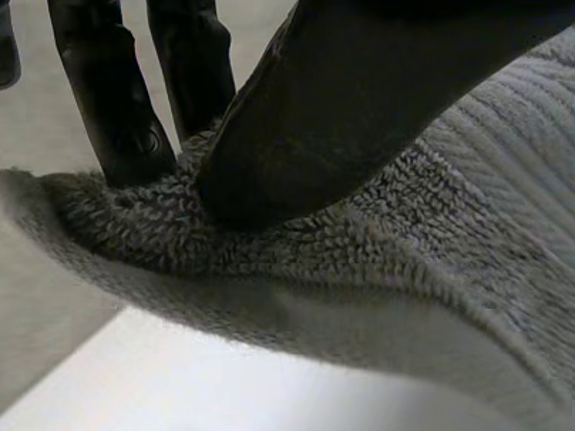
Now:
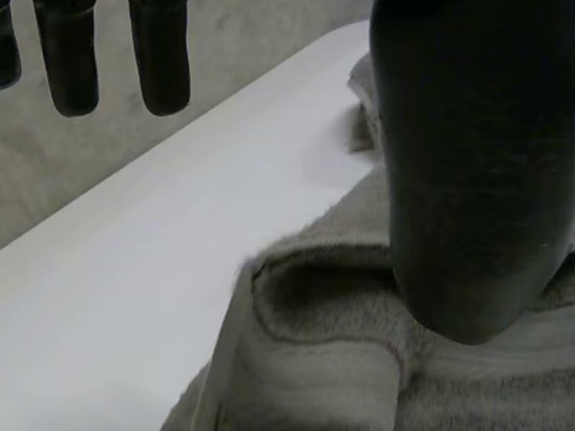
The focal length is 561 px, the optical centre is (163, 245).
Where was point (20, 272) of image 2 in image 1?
[148, 347]
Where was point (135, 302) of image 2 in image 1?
[330, 397]
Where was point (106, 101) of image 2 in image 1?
hidden
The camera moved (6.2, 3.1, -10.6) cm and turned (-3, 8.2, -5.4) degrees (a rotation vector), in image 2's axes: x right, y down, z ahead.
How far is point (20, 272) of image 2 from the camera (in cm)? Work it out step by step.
Match in image 1: (148, 347)
Lens distortion: small
With the camera's turn undone = (148, 347) rotated by (3, -8.2, 5.4) degrees = (59, 313)
Disparity in y = 313 - 272 = 41 px
Pixels from centre = 313 - 245 = 68 px
Depth = (focal length × move down - pixels from centre × move ahead) / disparity = (561 × 3.1 - 68 × (-10.6)) / 41 = (1739.1 - (-720.8)) / 41 = 2459.9 / 41 = 60.0 cm
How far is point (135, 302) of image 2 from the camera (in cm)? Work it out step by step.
Match in image 1: (330, 397)
Lens distortion: small
With the camera's turn undone = (330, 397) rotated by (3, -8.2, 5.4) degrees = (231, 373)
Disparity in x = 231 - 135 = 96 px
Pixels from centre = 231 - 163 = 68 px
Depth = (focal length × move right - pixels from centre × move ahead) / disparity = (561 × 6.2 - 68 × (-10.6)) / 96 = (3478.2 - (-720.8)) / 96 = 4199 / 96 = 43.7 cm
